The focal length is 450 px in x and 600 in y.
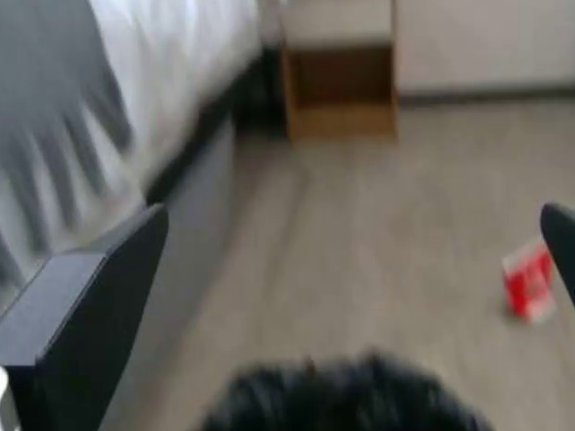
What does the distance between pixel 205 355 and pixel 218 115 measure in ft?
1.612

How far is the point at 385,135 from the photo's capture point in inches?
63.69

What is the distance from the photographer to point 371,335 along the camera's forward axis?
0.838 meters

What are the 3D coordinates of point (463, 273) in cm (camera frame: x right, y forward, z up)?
(38.1, 94.9, -9.3)

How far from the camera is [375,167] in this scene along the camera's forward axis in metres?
1.426

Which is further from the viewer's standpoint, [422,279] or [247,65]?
[247,65]

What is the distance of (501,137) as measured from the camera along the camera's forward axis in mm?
1503

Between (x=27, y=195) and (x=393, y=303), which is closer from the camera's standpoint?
(x=27, y=195)

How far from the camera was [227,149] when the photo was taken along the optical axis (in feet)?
4.019

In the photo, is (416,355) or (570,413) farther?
(416,355)

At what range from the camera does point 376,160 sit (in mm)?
1465

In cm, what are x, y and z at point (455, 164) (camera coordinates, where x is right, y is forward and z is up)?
(52.5, 137.3, 12.0)

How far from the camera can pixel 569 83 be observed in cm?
170.6

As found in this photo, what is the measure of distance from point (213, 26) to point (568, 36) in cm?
143.0

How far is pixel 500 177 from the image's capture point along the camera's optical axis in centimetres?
127.2

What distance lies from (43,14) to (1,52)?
79 millimetres

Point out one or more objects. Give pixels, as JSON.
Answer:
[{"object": "nightstand", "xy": [342, 49]}]

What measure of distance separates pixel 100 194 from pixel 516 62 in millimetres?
1673
